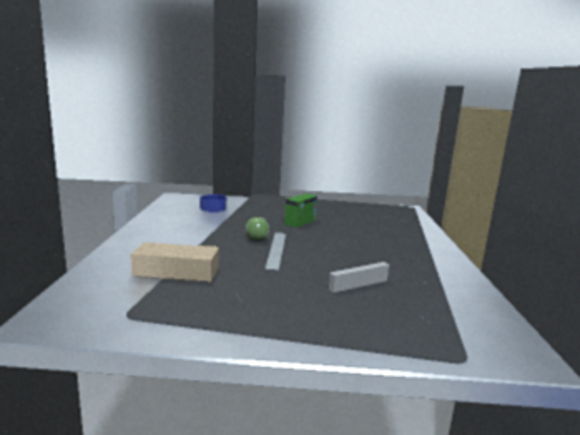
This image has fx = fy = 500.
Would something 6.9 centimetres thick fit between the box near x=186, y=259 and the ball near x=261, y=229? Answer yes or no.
yes
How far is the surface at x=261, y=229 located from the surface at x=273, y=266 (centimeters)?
11.9
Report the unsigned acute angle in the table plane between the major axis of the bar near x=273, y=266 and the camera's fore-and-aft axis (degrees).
2
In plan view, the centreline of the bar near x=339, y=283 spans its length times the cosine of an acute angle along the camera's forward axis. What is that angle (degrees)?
55
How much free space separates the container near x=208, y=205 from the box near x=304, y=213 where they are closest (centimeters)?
15.4
